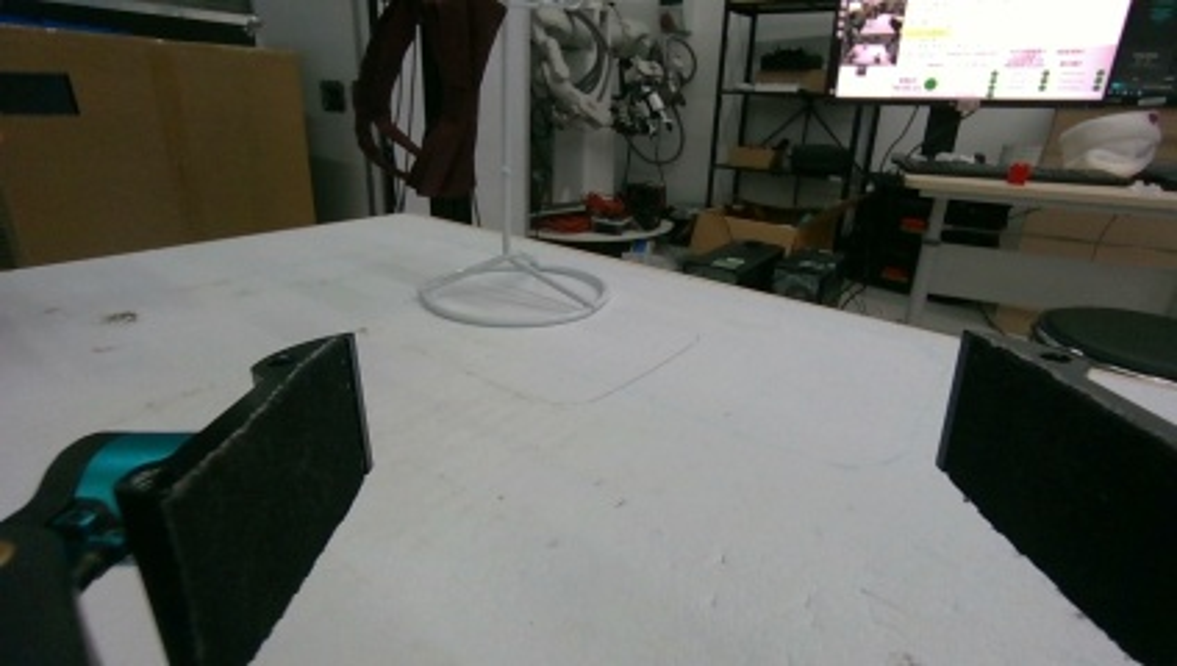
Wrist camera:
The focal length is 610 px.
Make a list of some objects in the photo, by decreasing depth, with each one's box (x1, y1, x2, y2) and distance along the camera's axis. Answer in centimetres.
- cardboard box: [727, 147, 780, 169], 329.7 cm
- white desk: [536, 219, 672, 247], 310.6 cm
- cardboard box: [755, 69, 827, 94], 286.5 cm
- cardboard box: [688, 200, 855, 255], 248.6 cm
- white desk: [905, 175, 1177, 322], 164.7 cm
- cardboard box: [0, 28, 314, 266], 161.9 cm
- monitor: [830, 0, 1133, 105], 149.6 cm
- black keyboard: [891, 155, 1133, 186], 140.4 cm
- white helmet: [1060, 111, 1163, 178], 135.3 cm
- black round stool: [1030, 308, 1177, 380], 92.5 cm
- white metal stand: [419, 0, 608, 327], 46.0 cm
- white desk: [0, 216, 1124, 666], 24.5 cm

